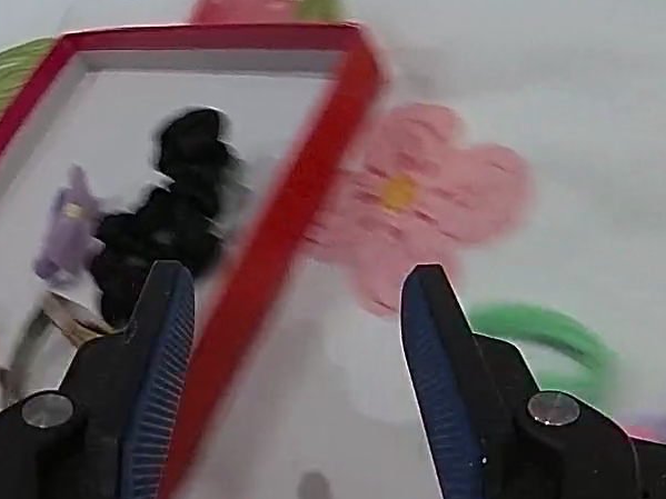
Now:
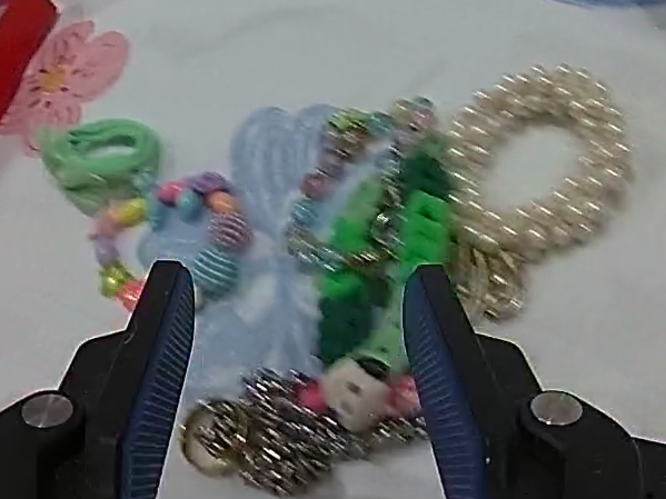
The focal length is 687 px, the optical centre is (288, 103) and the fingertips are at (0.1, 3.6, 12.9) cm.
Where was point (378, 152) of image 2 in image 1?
out of view
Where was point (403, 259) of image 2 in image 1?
out of view
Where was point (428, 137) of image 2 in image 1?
out of view
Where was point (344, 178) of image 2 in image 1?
out of view
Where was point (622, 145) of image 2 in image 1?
out of view
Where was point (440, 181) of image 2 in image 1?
out of view
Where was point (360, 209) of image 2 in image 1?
out of view
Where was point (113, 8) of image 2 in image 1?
[490, 101]
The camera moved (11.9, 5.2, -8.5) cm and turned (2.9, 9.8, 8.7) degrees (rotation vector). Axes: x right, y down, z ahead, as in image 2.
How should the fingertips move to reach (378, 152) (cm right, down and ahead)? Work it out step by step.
Same point in image 1: out of view, so can't triangulate
Depth ≈ 22.1 cm
Right of the camera = (x − centre x) × depth / focal length = (378 − 288) × 22.1 / 687 = 2.9 cm
Down from the camera = (y − centre y) × depth / focal length = (152 − 103) × 22.1 / 687 = 1.6 cm
Offset = (right, down, depth) − fingertips = (2.9, 1.6, 22.1) − (0.1, 3.6, 12.9) = (2.8, -2.0, 9.2) cm
Would closing now pinch that exact spot? no
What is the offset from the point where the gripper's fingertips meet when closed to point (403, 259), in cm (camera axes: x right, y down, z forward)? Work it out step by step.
Same point in image 1: out of view, so can't triangulate
Depth ≈ 17.6 cm
Right of the camera = (x − centre x) × depth / focal length = (403 − 288) × 17.6 / 687 = 2.9 cm
Down from the camera = (y − centre y) × depth / focal length = (259 − 103) × 17.6 / 687 = 4.0 cm
Offset = (right, down, depth) − fingertips = (2.9, 4.0, 17.6) − (0.1, 3.6, 12.9) = (2.8, 0.4, 4.7) cm
Would closing now pinch that exact spot? no
